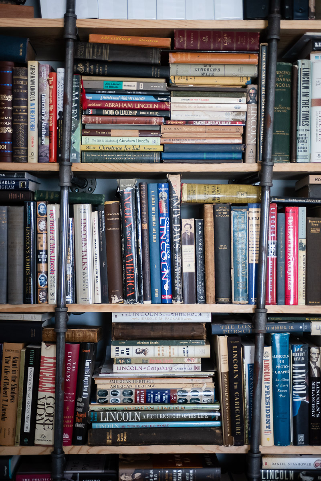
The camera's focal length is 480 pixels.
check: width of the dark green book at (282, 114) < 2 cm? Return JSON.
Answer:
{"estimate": false}
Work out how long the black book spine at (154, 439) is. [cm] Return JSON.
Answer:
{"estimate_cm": 30.8}
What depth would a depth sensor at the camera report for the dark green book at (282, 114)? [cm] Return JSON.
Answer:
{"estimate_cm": 113.0}
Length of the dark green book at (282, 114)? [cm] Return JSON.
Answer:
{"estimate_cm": 22.9}
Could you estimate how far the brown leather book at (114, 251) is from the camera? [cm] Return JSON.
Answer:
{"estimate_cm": 113.3}
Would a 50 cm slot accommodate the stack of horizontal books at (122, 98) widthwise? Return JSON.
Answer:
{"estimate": true}
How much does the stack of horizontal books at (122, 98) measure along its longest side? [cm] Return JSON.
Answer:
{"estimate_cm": 28.8}
